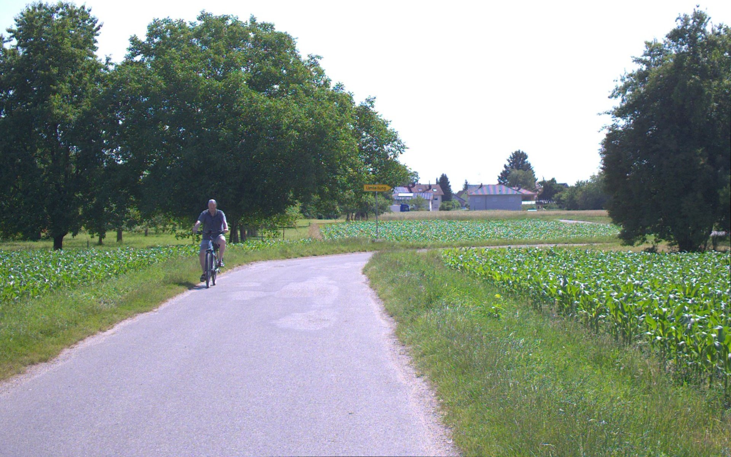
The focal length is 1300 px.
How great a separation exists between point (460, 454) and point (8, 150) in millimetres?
61173

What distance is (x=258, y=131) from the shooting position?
2527 inches

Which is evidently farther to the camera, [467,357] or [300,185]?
[300,185]

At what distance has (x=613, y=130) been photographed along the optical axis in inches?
2279

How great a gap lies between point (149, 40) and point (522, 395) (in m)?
64.6

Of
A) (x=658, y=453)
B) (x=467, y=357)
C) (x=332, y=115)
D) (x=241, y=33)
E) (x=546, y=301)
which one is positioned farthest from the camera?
(x=241, y=33)

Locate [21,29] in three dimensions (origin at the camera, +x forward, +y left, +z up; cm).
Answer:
(7080, 1851, 1049)

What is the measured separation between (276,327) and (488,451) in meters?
9.38

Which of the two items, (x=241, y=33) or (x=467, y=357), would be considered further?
(x=241, y=33)

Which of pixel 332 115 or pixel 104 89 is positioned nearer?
pixel 332 115

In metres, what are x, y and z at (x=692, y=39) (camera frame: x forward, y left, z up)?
(53.83, -13.59, 7.55)

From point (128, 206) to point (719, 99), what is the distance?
3039cm

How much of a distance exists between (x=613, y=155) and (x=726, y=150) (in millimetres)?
5345

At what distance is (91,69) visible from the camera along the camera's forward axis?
7115 cm

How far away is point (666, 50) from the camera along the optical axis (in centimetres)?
5734

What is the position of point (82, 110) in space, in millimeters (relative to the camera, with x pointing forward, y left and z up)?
(66599, 14313, 5763)

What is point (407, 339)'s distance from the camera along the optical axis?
15.7 meters

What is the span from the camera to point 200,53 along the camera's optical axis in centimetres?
6761

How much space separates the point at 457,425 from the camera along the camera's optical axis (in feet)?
30.0

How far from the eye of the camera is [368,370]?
12724 mm

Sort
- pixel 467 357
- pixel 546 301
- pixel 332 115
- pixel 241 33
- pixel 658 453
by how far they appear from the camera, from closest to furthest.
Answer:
1. pixel 658 453
2. pixel 467 357
3. pixel 546 301
4. pixel 332 115
5. pixel 241 33

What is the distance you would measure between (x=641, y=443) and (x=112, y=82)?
6830 centimetres

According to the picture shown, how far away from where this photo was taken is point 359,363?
43.6ft
